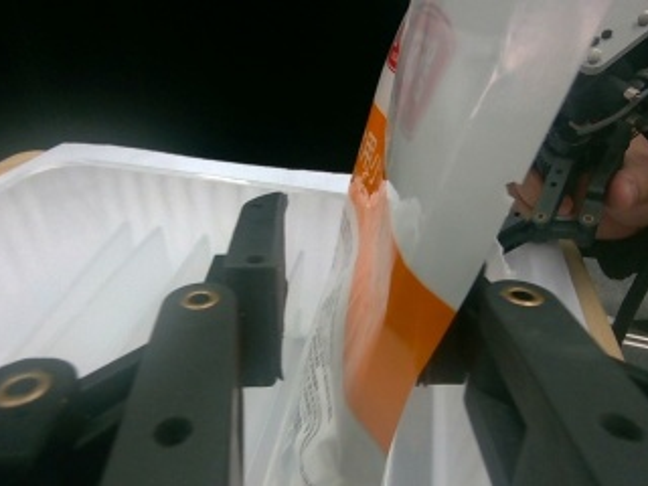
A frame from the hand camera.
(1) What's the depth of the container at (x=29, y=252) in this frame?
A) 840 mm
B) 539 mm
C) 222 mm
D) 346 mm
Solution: C
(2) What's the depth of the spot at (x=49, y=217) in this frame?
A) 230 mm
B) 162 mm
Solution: A
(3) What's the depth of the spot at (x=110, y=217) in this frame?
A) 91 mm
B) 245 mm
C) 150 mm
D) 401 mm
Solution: B
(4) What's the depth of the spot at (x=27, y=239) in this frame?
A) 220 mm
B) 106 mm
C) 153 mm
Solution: A
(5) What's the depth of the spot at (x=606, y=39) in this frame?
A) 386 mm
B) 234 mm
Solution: B
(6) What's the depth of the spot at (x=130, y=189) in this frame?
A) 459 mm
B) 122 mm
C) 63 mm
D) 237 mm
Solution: D
